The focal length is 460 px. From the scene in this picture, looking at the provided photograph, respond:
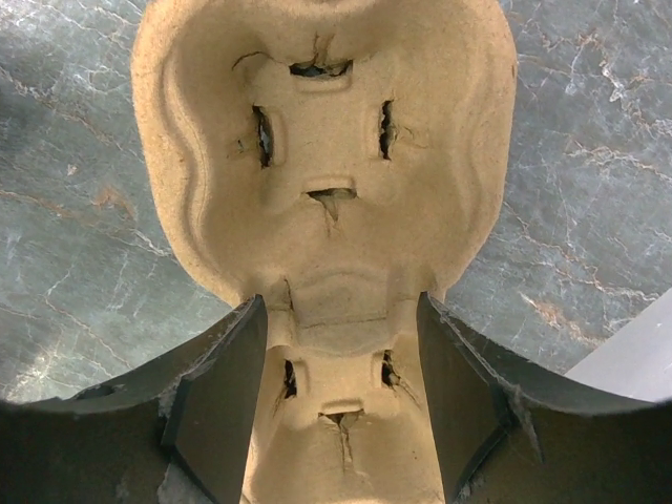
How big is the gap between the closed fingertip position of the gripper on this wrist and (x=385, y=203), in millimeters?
44

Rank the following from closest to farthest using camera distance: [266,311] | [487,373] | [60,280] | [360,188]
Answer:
[487,373], [266,311], [360,188], [60,280]

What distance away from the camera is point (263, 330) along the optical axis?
5.52 inches

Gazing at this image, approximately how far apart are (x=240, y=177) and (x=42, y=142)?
106mm

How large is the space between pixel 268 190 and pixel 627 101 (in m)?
0.188

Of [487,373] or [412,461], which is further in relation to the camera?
[412,461]

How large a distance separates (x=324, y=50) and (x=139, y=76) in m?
0.057

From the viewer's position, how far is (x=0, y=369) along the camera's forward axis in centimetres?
23.0

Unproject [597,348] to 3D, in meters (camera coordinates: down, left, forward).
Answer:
(0.060, -0.165, 0.280)

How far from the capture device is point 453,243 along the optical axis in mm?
145

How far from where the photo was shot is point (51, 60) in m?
0.185

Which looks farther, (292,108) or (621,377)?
(621,377)

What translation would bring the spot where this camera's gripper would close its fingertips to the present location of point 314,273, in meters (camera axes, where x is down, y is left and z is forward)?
(-0.010, 0.009, 0.000)

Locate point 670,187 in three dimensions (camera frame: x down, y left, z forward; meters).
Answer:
(-0.036, -0.185, 0.245)

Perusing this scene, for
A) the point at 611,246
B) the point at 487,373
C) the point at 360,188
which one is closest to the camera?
the point at 487,373

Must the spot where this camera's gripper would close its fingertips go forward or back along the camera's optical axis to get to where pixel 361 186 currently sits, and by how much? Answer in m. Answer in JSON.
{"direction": "forward", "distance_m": 0.023}

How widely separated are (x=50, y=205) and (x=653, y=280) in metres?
0.327

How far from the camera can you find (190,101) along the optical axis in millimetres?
123

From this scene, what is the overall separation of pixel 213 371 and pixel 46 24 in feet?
0.560

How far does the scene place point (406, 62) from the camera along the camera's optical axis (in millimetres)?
147

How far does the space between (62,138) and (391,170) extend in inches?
5.57

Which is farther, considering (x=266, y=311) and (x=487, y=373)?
(x=266, y=311)

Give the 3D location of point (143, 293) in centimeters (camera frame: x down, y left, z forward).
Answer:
(2.1, 9.5, 22.6)

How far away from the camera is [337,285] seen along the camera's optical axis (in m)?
0.149

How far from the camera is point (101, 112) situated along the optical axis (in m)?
0.194

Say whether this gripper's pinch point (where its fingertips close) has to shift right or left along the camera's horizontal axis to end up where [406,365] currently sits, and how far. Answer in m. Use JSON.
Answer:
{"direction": "right", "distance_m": 0.030}

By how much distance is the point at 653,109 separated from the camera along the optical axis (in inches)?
8.94
